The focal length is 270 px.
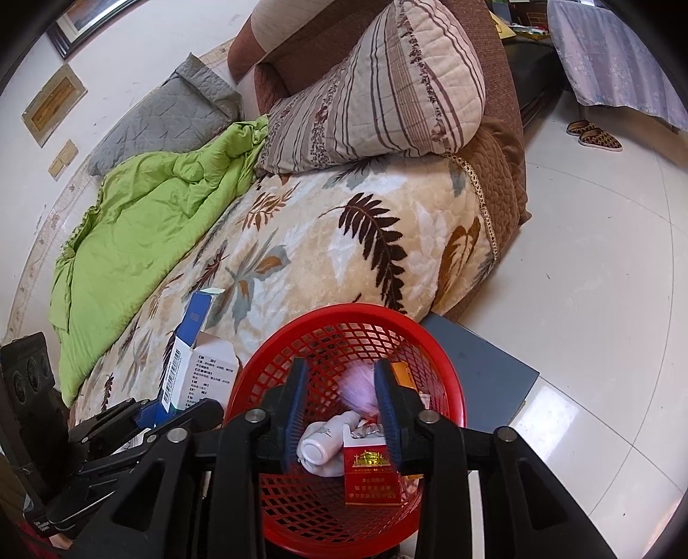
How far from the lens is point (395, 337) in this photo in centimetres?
21.2

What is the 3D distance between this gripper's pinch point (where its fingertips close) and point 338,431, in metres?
0.138

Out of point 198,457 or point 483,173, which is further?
point 483,173

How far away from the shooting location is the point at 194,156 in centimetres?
65.7

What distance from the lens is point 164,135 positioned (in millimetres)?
678

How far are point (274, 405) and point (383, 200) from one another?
0.284 m

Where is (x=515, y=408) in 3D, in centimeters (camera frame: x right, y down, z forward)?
(21.7, 13.7, 25.2)

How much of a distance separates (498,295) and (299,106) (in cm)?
69.3

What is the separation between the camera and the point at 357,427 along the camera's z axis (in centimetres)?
24.1

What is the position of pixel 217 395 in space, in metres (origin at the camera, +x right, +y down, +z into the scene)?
(-0.075, 0.061, 0.143)

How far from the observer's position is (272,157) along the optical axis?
57.5 centimetres

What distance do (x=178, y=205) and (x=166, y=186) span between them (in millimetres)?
97

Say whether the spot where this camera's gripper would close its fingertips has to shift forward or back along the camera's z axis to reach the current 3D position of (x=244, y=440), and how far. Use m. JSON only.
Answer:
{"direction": "back", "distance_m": 0.064}

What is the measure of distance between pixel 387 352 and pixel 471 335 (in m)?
0.161

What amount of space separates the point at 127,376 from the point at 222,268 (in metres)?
0.346

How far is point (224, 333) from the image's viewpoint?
309 millimetres

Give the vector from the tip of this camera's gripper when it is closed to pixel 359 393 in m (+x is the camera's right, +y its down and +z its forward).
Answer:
(0.021, 0.071, 0.153)

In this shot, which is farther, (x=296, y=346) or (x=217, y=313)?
(x=217, y=313)

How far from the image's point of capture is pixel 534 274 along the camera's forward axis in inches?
22.09

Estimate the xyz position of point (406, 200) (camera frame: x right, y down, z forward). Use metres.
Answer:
(0.081, -0.117, 0.297)

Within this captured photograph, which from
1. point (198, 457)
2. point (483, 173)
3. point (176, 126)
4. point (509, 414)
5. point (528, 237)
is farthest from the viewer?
point (176, 126)

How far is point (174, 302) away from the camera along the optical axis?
0.482 meters

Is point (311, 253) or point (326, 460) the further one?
point (311, 253)

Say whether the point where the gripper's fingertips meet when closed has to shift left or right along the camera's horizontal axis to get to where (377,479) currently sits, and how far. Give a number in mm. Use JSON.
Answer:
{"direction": "right", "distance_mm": 33}

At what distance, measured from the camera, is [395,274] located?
29.2 cm

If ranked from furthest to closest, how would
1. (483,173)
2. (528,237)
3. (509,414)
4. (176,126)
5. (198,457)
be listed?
(176,126)
(528,237)
(483,173)
(509,414)
(198,457)

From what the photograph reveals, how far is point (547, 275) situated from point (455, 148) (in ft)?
1.660
